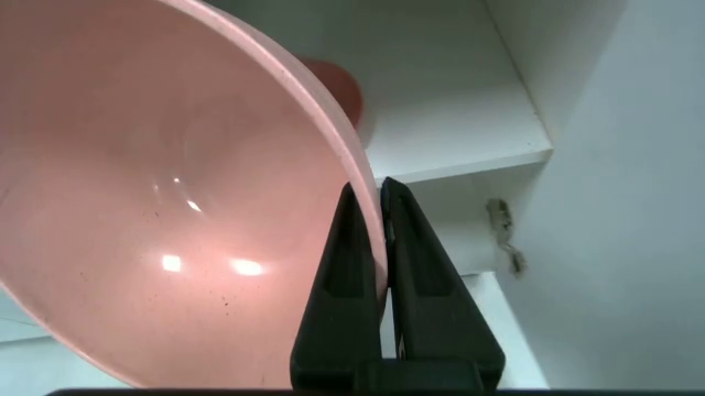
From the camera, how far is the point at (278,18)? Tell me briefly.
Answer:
The distance between the lens and the point at (278,18) is 18.5in.
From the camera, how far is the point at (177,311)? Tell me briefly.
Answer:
The distance between the lens and the point at (177,311) is 6.4in.
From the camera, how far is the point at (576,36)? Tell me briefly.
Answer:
The distance between the lens and the point at (576,36) is 9.3in.
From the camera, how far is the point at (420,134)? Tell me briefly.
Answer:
The distance between the lens and the point at (420,134) is 13.2in.
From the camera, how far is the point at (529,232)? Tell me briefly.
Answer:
The distance between the lens and the point at (529,232) is 15.3in.
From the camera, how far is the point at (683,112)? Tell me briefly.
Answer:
The distance between the lens and the point at (683,112) is 6.8in.
